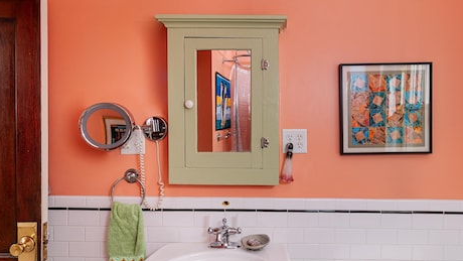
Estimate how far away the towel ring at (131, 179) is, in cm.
156.8
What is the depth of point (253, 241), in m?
1.479
